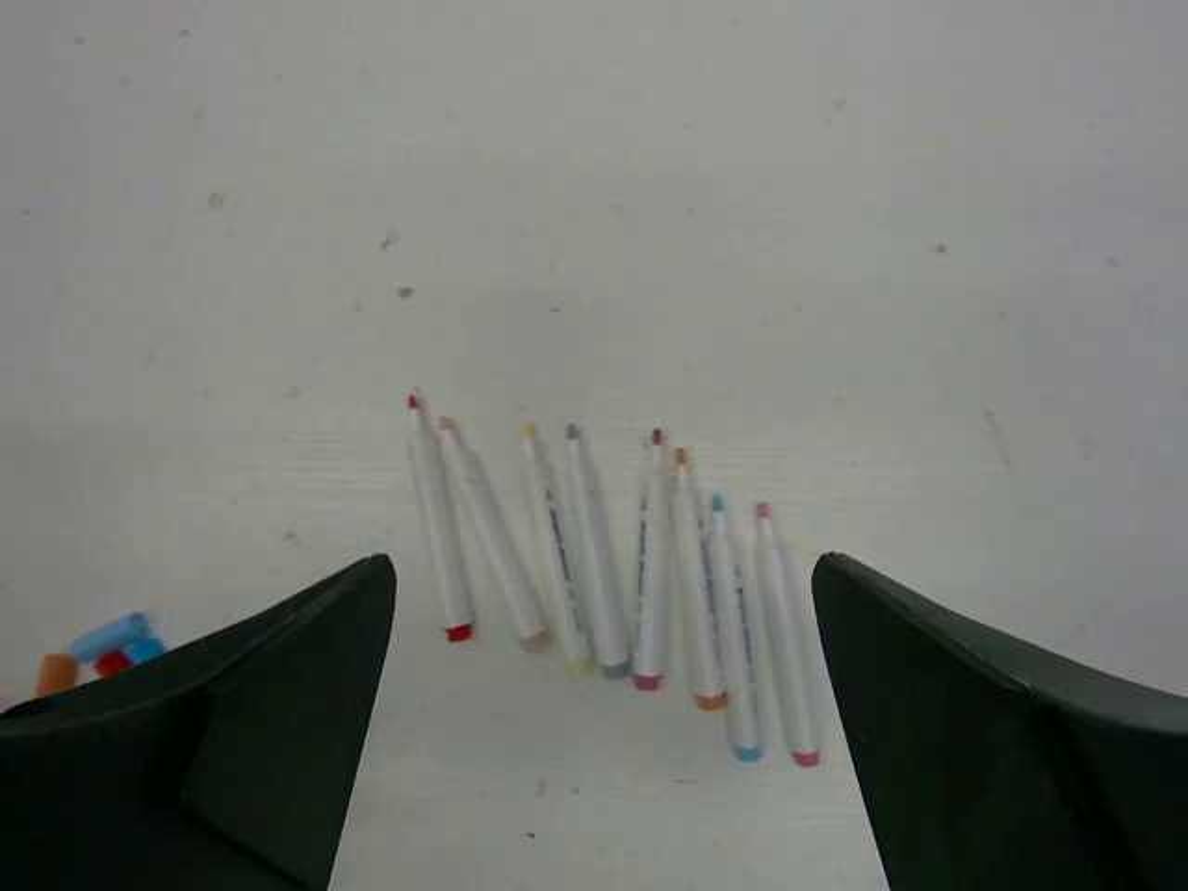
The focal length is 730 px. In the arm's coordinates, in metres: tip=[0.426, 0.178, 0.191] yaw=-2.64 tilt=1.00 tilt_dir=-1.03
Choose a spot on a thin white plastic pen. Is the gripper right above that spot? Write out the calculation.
Thin white plastic pen: at (479, 502)
Where the gripper would land: (634, 545)
Offset right in the image ≈ -0.068 m
Offset up in the image ≈ 0.019 m
Image right, in the arm's axes = (cos(yaw), sin(yaw)) = (cos(-2.64), sin(-2.64)) = (-0.877, -0.481)
Image up, in the arm's axes = (-sin(yaw), cos(yaw)) = (0.481, -0.877)
Move = offset right * image right + offset up * image up = -0.068 * (-0.877, -0.481) + 0.019 * (0.481, -0.877) = (0.069, 0.016) m
Goal = tip + move = (0.426, 0.178) + (0.069, 0.016) = (0.495, 0.194) m
Distance to move = sqrt(0.069^2 + 0.016^2) = 0.071 m
Lined up (within 0.02 m)? 0.071 >= 0.02, so no
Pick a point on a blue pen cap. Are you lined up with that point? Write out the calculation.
Blue pen cap: at (121, 632)
Where the gripper would land: (634, 545)
Offset right in the image ≈ -0.232 m
Offset up in the image ≈ -0.039 m
Image right, in the arm's axes = (cos(yaw), sin(yaw)) = (cos(-2.64), sin(-2.64)) = (-0.877, -0.481)
Image up, in the arm's axes = (-sin(yaw), cos(yaw)) = (0.481, -0.877)
Move = offset right * image right + offset up * image up = -0.232 * (-0.877, -0.481) + (-0.039) * (0.481, -0.877) = (0.185, 0.146) m
Goal = tip + move = (0.426, 0.178) + (0.185, 0.146) = (0.611, 0.324) m
Distance to move = sqrt(0.185^2 + 0.146^2) = 0.236 m
Lined up (within 0.02 m)? 0.236 >= 0.02, so no
